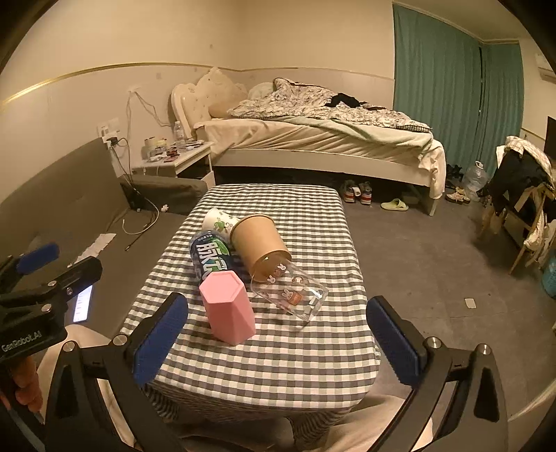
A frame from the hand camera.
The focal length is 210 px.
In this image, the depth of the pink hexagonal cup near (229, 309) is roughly 22.4 centimetres.
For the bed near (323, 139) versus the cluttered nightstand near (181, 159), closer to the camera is the cluttered nightstand.
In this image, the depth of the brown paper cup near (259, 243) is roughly 32.5 centimetres.
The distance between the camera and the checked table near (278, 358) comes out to 24.6 centimetres.
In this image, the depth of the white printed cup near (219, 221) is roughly 39.4 centimetres.
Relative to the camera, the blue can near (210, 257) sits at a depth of 31.1 centimetres.
